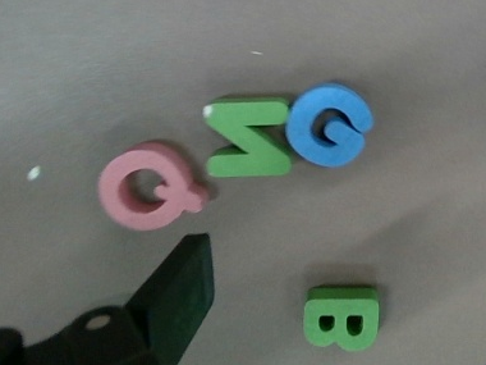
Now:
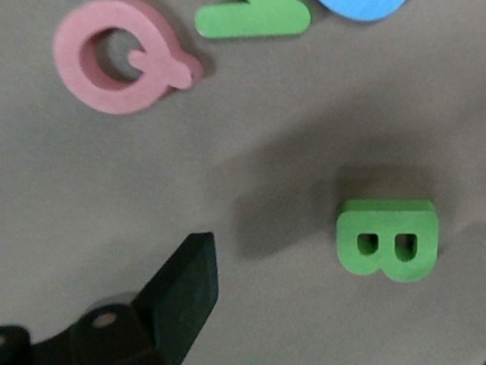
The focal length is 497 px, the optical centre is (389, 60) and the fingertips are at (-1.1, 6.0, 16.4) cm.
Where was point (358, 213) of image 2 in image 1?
[320, 300]
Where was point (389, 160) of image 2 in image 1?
[344, 260]
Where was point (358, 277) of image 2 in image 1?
[319, 348]
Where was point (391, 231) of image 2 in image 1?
[344, 313]
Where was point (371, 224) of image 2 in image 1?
[329, 309]
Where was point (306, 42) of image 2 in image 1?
[286, 178]
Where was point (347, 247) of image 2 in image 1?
[311, 326]
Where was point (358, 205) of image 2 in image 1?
[320, 294]
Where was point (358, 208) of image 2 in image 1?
[320, 296]
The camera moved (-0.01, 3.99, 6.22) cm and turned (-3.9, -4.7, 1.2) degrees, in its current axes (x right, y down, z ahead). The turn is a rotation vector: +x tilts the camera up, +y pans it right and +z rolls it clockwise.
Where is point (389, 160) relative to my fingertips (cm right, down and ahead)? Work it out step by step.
Match in image 1: (344, 260)
Lens distortion: small
Corrected for the turn = (344, 260) rotated by (3.9, 4.7, -1.2) degrees = (389, 221)
Parallax in y = 221 − 160 = 61 px
Pixels from centre = 221 − 60 = 161 px
Depth = (focal length × move down − pixels from centre × move ahead) / parallax = (497 × 3.99 − 161 × 6.22) / 61 = (1983.03 − 1001.42) / 61 = 981.61 / 61 = 16.1 cm
Right of the camera = (x − centre x) × depth / focal length = (389 − 389) × 16.1 / 497 = 0.0 cm
Down from the camera = (y − centre y) × depth / focal length = (160 − 60) × 16.1 / 497 = 3.2 cm
Offset = (right, down, depth) − fingertips = (0.0, 3.2, 16.1) − (-1.1, 6.0, 16.4) = (1.1, -2.8, -0.3) cm
Would the fingertips close on that exact spot? no
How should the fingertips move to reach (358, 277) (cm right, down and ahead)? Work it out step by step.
Match in image 1: (319, 348)
Lens distortion: small, but the shift is too small to rely on once the turn is undone
Estimated depth ≈ 16.3 cm
Right of the camera = (x − centre x) × depth / focal length = (358 − 389) × 16.3 / 497 = -1.0 cm
Down from the camera = (y − centre y) × depth / focal length = (277 − 60) × 16.3 / 497 = 7.1 cm
Offset = (right, down, depth) − fingertips = (-1.0, 7.1, 16.3) − (-1.1, 6.0, 16.4) = (0.1, 1.1, -0.1) cm
Would the fingertips close on that exact spot? maybe
